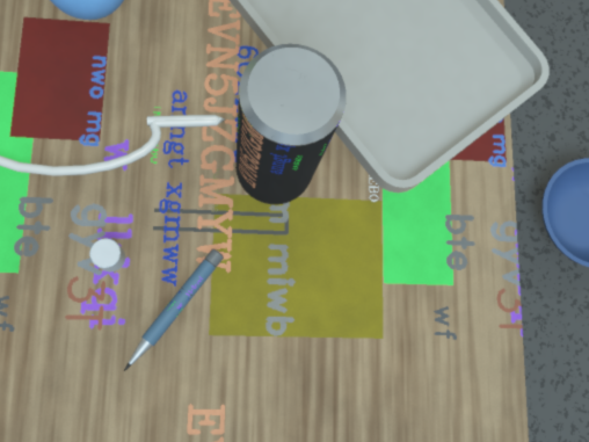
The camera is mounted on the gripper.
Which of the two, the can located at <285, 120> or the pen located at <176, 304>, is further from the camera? The pen.
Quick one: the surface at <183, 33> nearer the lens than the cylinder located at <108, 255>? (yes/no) No.
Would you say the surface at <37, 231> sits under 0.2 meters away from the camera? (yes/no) No.
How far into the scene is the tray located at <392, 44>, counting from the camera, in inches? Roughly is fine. About 18 inches.
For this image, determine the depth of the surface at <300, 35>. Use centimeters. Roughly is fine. About 45 centimeters.
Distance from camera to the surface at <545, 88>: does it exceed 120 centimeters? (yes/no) No.
